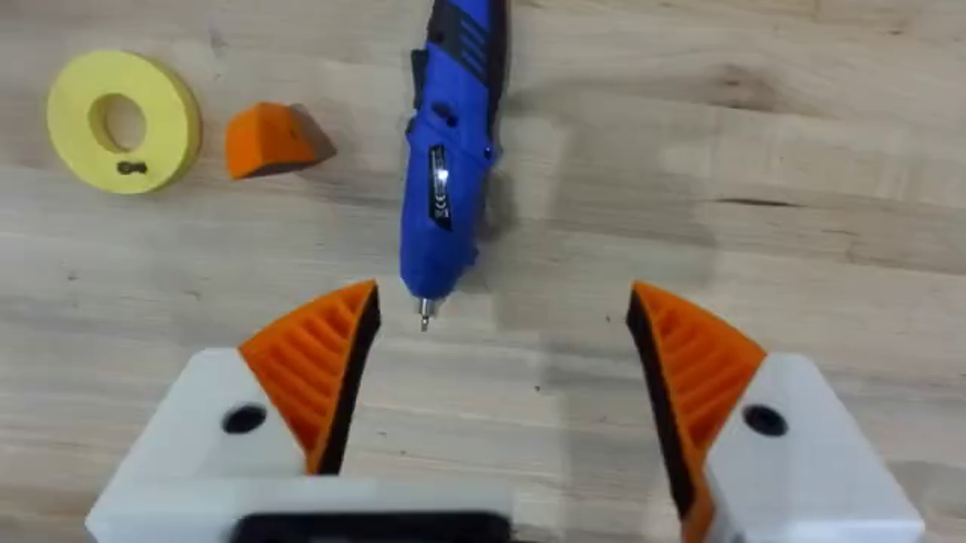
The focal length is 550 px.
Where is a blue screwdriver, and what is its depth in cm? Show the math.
Position in the image: (461, 58)
Opposite edges: (409, 162), (490, 167)
Apparent size = sqrt((490 - 409)^2 + (167 - 162)^2) = 81 px
Actual size ≈ 4.9 cm
Depth = focal length * actual size / apparent size = 550 * 4.9 / 81 = 33.3 cm
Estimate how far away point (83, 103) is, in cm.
34.3
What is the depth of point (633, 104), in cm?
35.6
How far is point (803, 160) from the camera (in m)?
0.363
